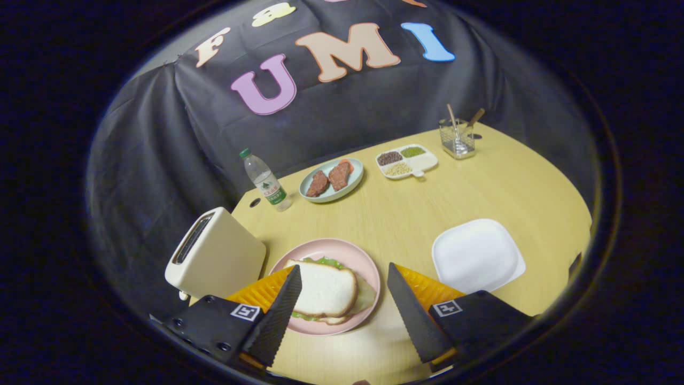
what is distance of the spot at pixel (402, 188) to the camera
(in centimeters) Estimated at 42.6cm.
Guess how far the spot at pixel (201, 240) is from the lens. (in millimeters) Roughly 221mm from the viewpoint.
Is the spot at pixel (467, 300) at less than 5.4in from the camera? Yes
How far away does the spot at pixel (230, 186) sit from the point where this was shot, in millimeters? Somewhere near 856mm.
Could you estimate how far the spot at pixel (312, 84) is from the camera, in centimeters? Its depth is about 59.2cm.
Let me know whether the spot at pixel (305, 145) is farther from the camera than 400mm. Yes
